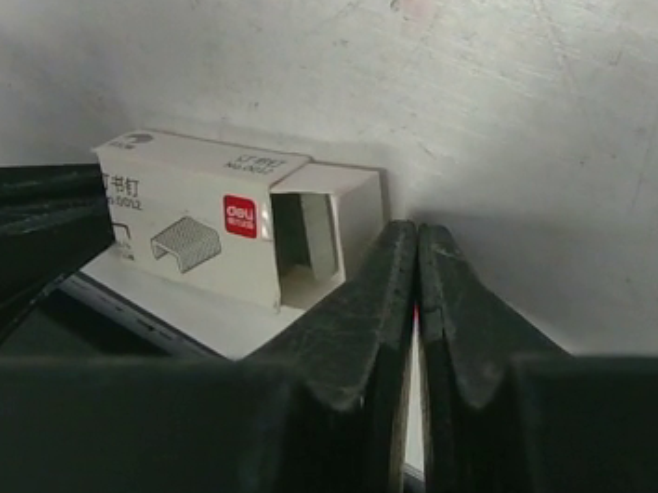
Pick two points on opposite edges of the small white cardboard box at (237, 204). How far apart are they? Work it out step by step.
Real size ≈ 3.2 cm
Edge pixels: (222, 295), (247, 148)
Apparent size = √((247 − 222)² + (295 − 148)²) = 149 px
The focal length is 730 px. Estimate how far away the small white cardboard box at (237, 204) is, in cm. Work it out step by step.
Depth = focal length × real size ÷ apparent size = 730 × 3.2 ÷ 149 = 15.7 cm
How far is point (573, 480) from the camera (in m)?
0.03
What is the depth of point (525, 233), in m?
0.14
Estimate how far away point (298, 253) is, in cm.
15.3
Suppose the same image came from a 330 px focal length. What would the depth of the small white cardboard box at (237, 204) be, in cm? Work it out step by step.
Depth = focal length × real size ÷ apparent size = 330 × 3.2 ÷ 149 = 7.1 cm
